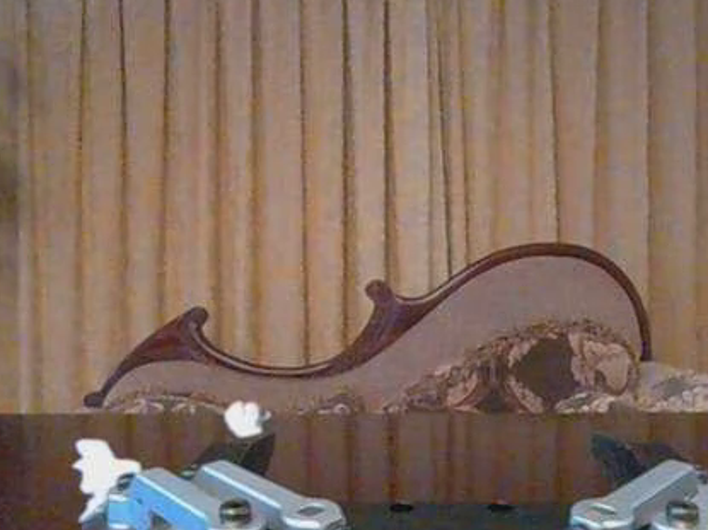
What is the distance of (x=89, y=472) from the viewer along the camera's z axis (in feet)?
1.694

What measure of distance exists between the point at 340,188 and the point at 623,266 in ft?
3.645

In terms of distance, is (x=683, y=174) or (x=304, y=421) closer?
(x=304, y=421)

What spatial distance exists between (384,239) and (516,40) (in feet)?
3.019

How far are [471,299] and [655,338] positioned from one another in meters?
0.946

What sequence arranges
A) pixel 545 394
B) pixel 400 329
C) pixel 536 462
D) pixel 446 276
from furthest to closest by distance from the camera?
pixel 446 276 > pixel 400 329 > pixel 545 394 > pixel 536 462

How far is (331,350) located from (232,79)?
111.0 cm

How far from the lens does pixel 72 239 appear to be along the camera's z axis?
8.856 feet

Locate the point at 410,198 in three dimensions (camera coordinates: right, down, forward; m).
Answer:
(0.215, -0.249, 2.514)

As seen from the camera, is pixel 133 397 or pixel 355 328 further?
pixel 355 328

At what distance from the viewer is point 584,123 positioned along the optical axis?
251.2cm

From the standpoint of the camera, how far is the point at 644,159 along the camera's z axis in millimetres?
2473

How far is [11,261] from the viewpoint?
8.874 feet

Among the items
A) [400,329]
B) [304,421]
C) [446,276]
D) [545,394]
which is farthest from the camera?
[446,276]

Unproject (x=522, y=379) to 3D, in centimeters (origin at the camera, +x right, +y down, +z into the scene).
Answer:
(43.7, 29.5, 169.0)

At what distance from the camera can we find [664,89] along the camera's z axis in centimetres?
248.3

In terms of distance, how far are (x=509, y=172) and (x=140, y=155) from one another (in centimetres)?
142.9

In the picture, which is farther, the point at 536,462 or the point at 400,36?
the point at 400,36

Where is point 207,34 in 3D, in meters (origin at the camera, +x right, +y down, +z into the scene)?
(-0.560, -0.888, 2.652)

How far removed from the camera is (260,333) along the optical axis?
8.555 ft

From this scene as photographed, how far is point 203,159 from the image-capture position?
2.624 meters

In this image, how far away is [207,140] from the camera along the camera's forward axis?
2.628 m

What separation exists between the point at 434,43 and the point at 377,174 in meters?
0.542
